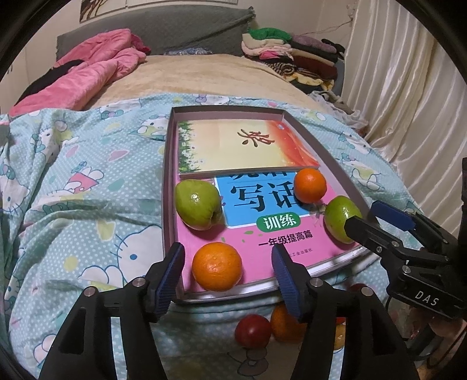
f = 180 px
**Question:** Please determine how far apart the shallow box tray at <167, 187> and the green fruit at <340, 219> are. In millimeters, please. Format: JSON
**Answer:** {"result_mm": 176}

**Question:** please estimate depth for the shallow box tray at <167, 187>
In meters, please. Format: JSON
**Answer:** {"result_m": 0.17}

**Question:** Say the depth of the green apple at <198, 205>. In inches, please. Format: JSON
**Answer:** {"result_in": 6}

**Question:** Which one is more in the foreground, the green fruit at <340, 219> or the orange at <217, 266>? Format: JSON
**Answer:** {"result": "orange"}

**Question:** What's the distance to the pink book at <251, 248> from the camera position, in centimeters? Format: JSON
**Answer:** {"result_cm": 16}

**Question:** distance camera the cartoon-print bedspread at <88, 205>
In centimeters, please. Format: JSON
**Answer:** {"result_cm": 15}

